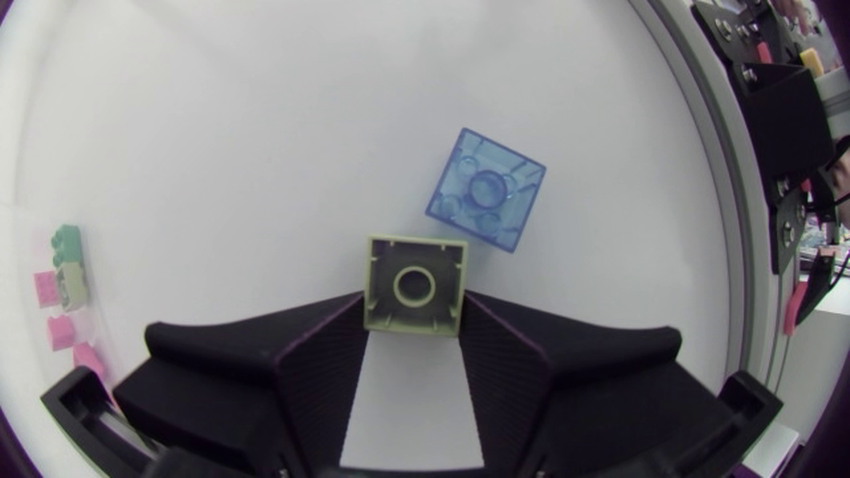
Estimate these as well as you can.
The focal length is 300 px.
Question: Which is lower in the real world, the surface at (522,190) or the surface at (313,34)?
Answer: the surface at (313,34)

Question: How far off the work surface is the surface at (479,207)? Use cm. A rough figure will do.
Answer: 2 cm

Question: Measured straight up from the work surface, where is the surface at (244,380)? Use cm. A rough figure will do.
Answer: 8 cm

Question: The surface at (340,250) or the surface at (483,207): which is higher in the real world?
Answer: the surface at (483,207)

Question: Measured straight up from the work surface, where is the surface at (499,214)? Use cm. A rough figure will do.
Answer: 2 cm

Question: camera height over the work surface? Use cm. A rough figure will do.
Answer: 12 cm

